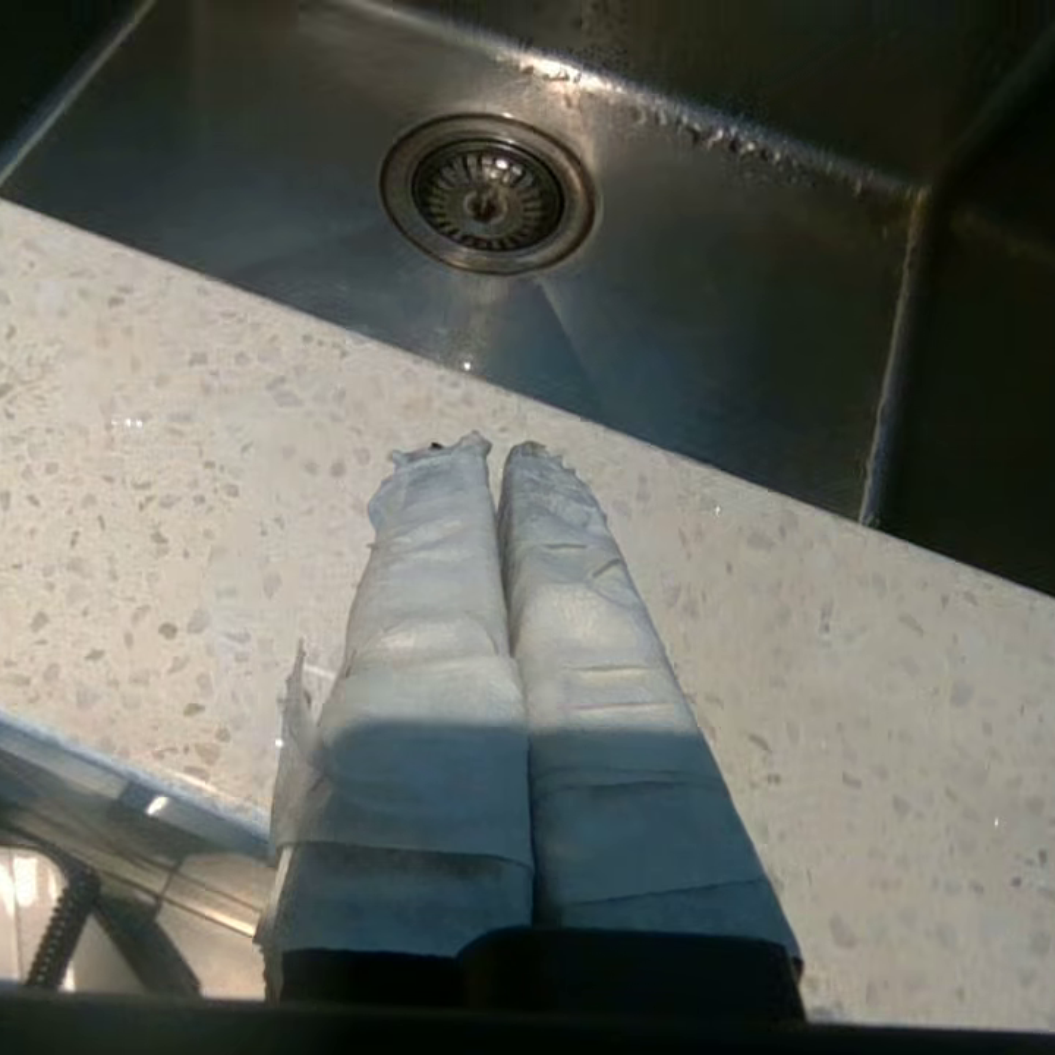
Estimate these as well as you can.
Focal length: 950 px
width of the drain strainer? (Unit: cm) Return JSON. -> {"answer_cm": 11.7}
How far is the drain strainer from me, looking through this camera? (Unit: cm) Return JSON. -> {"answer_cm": 52.8}
